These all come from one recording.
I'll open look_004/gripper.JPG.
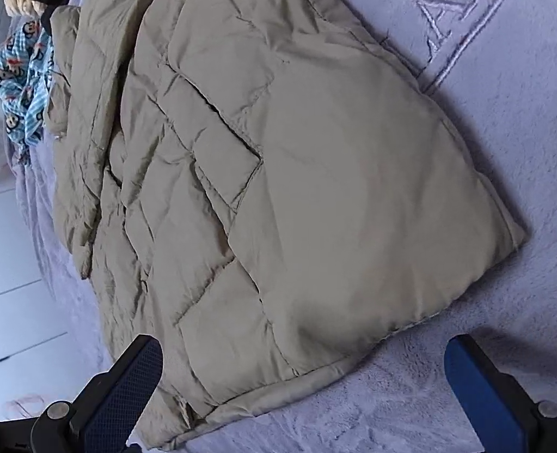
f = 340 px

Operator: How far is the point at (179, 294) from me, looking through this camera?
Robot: approximately 21.2cm
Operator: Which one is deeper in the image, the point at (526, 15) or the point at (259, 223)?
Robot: the point at (259, 223)
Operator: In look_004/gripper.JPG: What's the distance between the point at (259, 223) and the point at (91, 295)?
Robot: approximately 59.7cm
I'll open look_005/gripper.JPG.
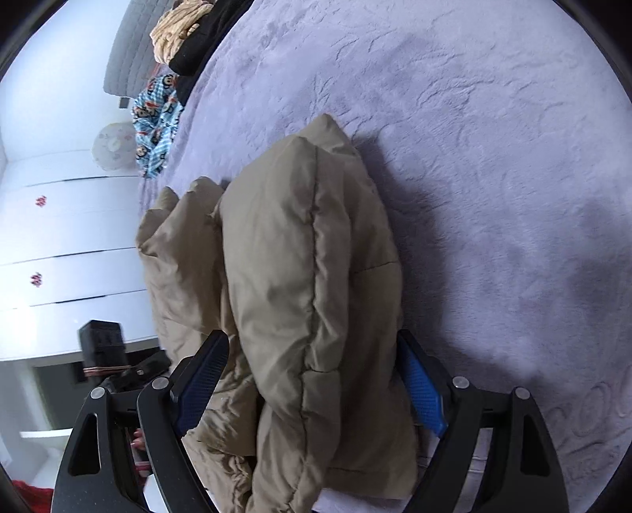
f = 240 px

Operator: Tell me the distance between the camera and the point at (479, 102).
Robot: approximately 7.3cm
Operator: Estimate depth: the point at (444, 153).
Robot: approximately 9.4cm
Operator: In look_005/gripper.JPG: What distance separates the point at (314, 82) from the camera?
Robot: approximately 15.6cm
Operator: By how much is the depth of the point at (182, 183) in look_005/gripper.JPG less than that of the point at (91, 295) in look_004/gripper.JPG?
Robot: 10.3cm
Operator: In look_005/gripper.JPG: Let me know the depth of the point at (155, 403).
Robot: approximately 5.9cm
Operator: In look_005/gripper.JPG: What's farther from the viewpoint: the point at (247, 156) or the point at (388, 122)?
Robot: the point at (247, 156)
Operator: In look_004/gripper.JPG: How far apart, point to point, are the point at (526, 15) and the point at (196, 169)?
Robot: approximately 17.7cm
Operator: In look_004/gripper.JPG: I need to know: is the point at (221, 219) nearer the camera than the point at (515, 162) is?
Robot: nope
